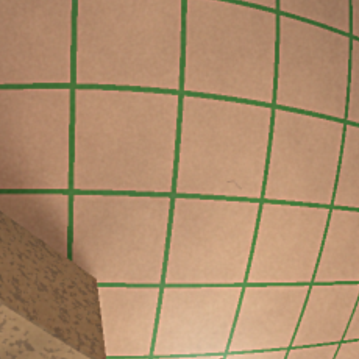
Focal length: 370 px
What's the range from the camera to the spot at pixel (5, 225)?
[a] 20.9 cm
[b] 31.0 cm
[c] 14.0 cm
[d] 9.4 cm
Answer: c
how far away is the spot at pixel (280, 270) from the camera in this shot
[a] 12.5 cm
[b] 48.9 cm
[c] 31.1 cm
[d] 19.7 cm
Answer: d
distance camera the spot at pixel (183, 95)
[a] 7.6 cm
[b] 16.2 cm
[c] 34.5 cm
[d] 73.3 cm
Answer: b
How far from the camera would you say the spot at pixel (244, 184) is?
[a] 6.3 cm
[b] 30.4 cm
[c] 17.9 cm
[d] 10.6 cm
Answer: c
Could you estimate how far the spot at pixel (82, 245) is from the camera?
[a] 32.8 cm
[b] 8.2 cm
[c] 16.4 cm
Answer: c
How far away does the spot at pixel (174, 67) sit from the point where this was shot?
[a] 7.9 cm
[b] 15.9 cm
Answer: b
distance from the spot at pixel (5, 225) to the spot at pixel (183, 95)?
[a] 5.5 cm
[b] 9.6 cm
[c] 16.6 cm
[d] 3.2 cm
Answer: b
